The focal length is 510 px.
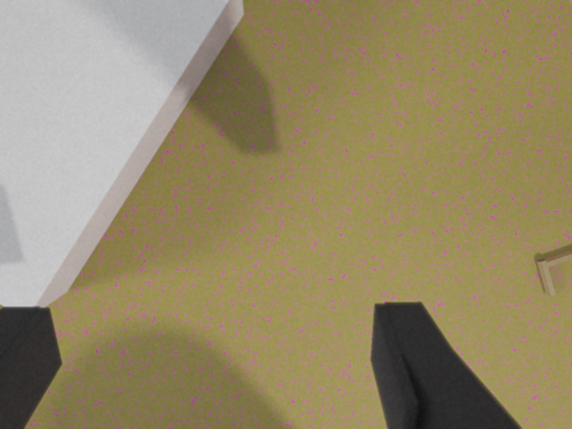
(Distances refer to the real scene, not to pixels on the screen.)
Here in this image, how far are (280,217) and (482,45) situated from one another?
95 mm

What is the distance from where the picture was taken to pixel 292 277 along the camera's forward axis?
7.43 inches

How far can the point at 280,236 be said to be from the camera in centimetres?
18.7

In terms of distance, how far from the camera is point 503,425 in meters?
0.087

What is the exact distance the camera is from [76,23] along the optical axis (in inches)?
5.69

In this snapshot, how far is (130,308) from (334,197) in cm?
8.5

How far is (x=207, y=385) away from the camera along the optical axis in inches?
7.53

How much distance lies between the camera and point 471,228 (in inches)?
7.50

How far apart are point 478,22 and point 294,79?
69 millimetres

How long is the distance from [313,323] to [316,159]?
6.1cm

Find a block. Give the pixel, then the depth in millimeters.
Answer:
[88, 121], 148 millimeters

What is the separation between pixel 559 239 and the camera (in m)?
0.193

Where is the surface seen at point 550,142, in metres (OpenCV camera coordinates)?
(0.098, -0.027, 0.189)

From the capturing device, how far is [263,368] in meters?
0.192

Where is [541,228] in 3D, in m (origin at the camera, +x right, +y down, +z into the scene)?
(0.096, 0.005, 0.192)
